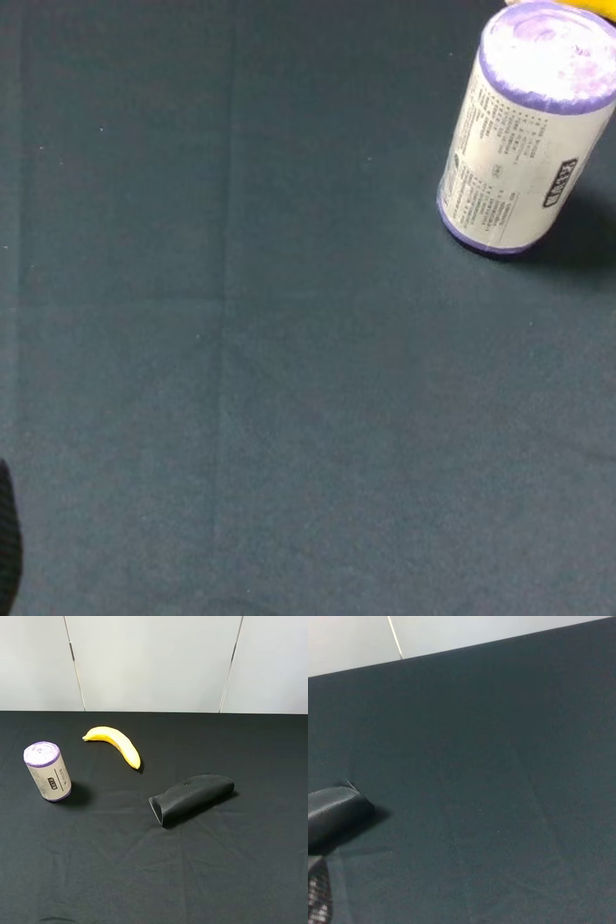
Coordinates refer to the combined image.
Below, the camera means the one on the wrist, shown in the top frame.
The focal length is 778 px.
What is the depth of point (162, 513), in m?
0.342
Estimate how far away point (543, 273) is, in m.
0.414
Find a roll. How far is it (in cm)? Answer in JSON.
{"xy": [530, 128], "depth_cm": 34.0}
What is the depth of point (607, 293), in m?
0.409
